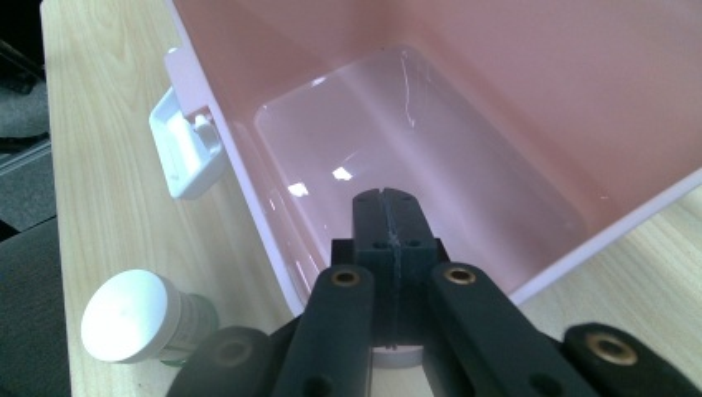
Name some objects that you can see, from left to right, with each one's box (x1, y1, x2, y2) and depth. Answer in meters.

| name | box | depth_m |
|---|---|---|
| clear jar with white lid | [81, 270, 219, 366] | 0.158 |
| pink plastic box | [166, 0, 702, 313] | 0.227 |

